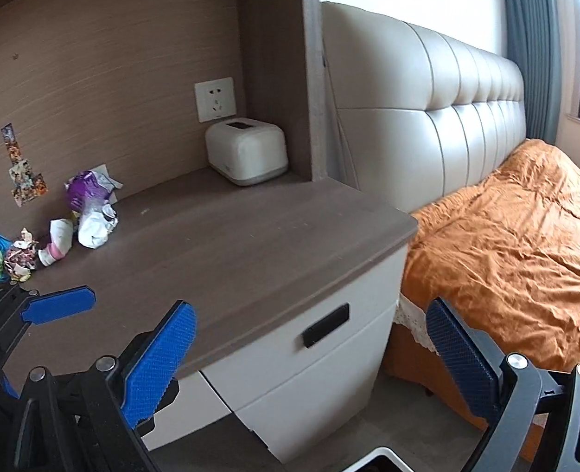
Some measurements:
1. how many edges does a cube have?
12 edges
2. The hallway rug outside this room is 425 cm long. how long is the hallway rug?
The hallway rug is 425 cm long.
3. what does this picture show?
A bedroom seen from a gripper camera, with a brown-topped drawer unit holding wrappers and a white box beside a bed with an orange cover.
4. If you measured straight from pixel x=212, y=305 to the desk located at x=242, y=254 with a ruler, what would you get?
Approximately 7.9 cm.
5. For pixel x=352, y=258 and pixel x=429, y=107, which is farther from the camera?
Pixel x=429, y=107, I'd say.
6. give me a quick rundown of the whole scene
A brown countertop with white drawers below it stands next to a bed with a padded light headboard and a rumpled orange cover. A white rounded box sits near a wall socket, and some crumpled colourful wrappers lie on the left side of the top. Black gripper parts with blue pads show along the lower edges.
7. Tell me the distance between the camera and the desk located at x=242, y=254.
Close to 32.4 cm.
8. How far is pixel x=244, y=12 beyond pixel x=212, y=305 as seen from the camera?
Roughly 16.0 cm farther from the camera.
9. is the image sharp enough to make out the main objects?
Yes, the main objects look clear and in focus.
